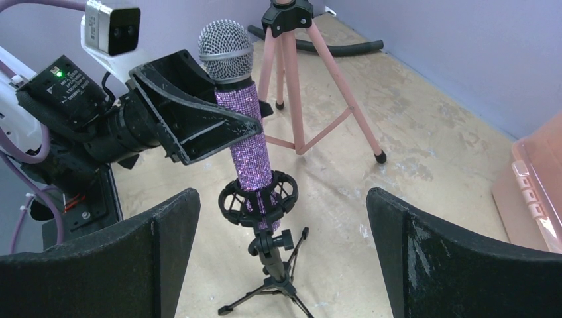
Query: What is the distance between the camera and the spot at (426, 65)?
Result: 66.5 cm.
Query: Estimate the depth separation of the spot at (65, 174) relative to the spot at (63, 57).
Result: 22.0 cm.
Query: Tell me the distance from the camera to the spot at (380, 113).
Result: 61.4 cm.
Query: Has the spot at (134, 267) got more than 20 cm of space between it and the camera?
Result: No.
Query: Which is nearer to the camera, would you say: the spot at (94, 50) or the spot at (328, 210)?
Result: The spot at (94, 50).
Query: Checking: how far is the spot at (328, 210) from the spot at (134, 267)?
Result: 43.1 cm.
Query: Compute the norm of the vector from the spot at (426, 65) to the spot at (94, 50).
Result: 65.8 cm.
